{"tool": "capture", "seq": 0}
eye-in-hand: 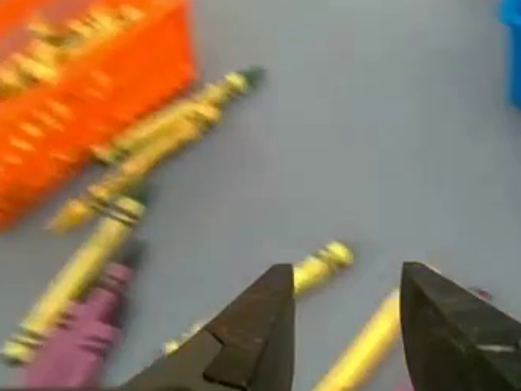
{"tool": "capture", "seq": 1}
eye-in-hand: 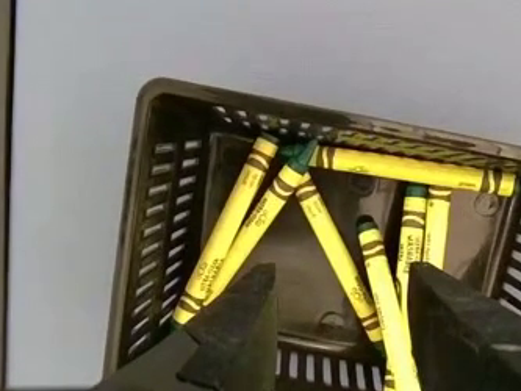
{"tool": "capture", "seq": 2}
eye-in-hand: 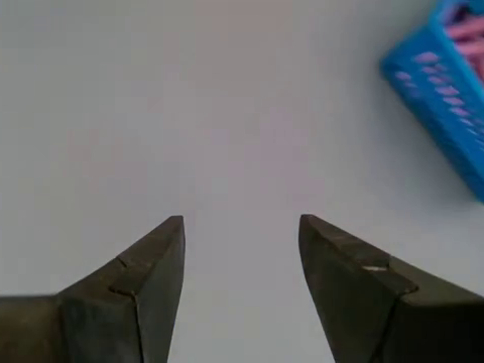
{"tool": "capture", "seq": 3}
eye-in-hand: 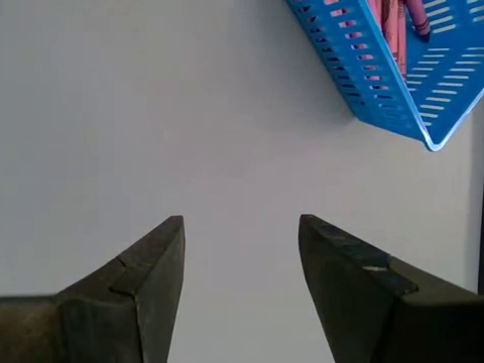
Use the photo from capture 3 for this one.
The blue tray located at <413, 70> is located 21 centimetres from the end effector's fingertips.
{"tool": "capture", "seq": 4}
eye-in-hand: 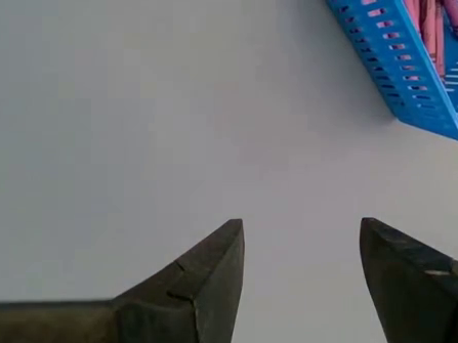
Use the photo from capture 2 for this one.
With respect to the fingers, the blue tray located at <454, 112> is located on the right.
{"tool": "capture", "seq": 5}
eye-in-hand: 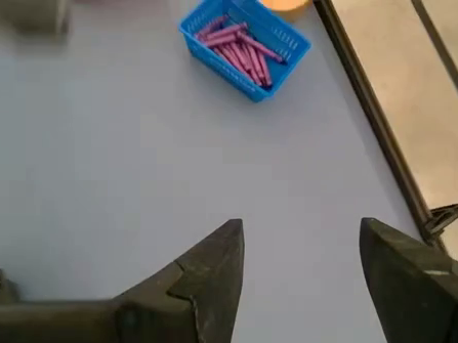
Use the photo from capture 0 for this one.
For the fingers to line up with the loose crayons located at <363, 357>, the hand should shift 1 centimetre to the right.
